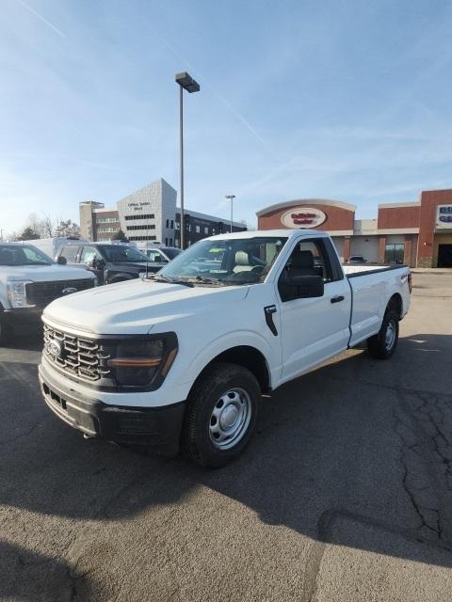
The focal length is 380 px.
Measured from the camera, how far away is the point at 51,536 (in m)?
2.36

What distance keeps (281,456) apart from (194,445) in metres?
0.91

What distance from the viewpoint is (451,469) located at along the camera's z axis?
306cm

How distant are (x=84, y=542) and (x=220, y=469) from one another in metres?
1.11

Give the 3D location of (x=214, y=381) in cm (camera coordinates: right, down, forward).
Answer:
(-9, 61, 284)

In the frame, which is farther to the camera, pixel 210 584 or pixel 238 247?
pixel 238 247

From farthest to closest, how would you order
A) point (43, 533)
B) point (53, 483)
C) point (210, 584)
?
point (53, 483), point (43, 533), point (210, 584)

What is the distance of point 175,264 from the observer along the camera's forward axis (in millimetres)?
4480

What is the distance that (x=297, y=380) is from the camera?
17.1 feet

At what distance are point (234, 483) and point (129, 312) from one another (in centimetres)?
153

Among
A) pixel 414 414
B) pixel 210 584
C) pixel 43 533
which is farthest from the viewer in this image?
pixel 414 414

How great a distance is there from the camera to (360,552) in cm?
223

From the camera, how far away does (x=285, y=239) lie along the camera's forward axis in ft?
13.2

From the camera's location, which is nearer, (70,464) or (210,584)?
(210,584)

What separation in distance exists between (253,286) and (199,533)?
75.6 inches

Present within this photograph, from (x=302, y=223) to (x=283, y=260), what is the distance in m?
40.1

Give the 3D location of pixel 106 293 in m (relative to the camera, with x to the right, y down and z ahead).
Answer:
(-1.12, -0.08, 3.54)

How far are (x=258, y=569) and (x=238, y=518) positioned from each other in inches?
16.4

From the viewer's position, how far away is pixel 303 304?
383cm

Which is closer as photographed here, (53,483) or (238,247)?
(53,483)

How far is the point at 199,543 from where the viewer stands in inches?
90.8

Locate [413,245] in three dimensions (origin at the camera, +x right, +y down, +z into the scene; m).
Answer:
(19.53, -5.82, 39.12)

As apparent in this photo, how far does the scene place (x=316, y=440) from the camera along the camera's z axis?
11.6 ft
